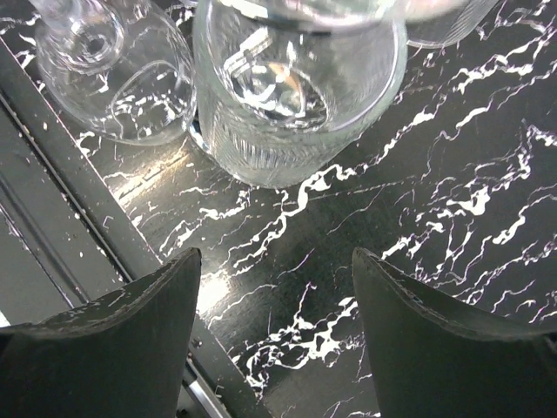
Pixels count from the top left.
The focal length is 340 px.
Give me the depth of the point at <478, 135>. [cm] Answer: Roughly 43.0 cm.
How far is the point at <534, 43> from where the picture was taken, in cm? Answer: Roughly 45.1 cm.
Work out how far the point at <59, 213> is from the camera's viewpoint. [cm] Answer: Roughly 37.7 cm.
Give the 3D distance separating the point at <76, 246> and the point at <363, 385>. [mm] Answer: Roughly 358 mm.
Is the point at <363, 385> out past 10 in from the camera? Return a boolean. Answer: True
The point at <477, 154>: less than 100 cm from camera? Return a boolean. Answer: True
